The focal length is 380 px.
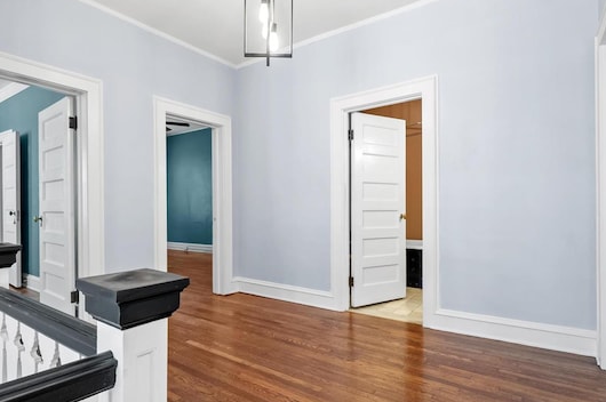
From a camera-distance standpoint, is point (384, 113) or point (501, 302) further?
point (384, 113)

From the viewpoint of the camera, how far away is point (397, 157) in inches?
167

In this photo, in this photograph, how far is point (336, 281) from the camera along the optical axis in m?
3.71

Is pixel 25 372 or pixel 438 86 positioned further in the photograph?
pixel 438 86

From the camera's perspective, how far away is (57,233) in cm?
335

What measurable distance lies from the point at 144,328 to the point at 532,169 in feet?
9.54

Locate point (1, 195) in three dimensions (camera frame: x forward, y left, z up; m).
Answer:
(5.37, 4.50, 0.07)

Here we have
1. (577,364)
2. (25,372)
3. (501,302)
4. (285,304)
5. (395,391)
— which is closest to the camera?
(25,372)

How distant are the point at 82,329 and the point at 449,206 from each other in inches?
114

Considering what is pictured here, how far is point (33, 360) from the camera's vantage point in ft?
3.21

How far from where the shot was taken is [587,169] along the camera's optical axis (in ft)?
8.59

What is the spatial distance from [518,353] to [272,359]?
5.52 feet

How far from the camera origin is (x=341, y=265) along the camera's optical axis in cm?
371

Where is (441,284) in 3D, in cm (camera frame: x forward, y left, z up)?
(315, -114, -70)

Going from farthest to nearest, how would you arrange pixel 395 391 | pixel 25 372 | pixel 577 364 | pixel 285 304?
pixel 285 304 > pixel 577 364 > pixel 395 391 > pixel 25 372

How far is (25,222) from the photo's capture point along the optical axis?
4753 millimetres

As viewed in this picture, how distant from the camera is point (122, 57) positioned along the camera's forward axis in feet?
11.1

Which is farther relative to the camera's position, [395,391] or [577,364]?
[577,364]

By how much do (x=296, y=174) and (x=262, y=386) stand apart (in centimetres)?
239

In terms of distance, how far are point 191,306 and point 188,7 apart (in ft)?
9.20

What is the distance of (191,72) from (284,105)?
1.05 meters

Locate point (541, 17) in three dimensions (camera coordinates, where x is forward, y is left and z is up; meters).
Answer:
(2.82, -1.69, 1.30)

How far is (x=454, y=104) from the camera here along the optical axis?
10.3 feet
